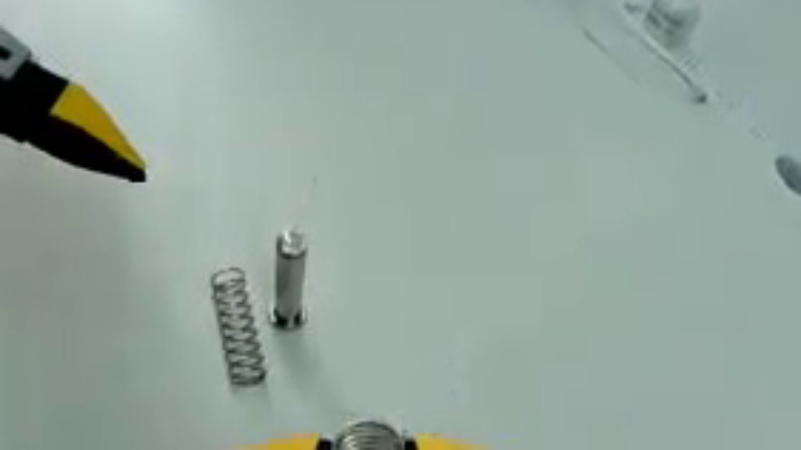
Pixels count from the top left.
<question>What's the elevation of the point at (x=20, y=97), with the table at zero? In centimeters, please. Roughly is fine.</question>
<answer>8 centimeters.</answer>
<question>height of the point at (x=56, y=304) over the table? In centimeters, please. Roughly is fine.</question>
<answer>0 centimeters.</answer>
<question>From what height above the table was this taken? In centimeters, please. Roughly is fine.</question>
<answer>24 centimeters.</answer>
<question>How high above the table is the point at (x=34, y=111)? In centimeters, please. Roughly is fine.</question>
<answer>8 centimeters.</answer>
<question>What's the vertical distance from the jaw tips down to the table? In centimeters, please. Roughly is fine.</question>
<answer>11 centimeters.</answer>
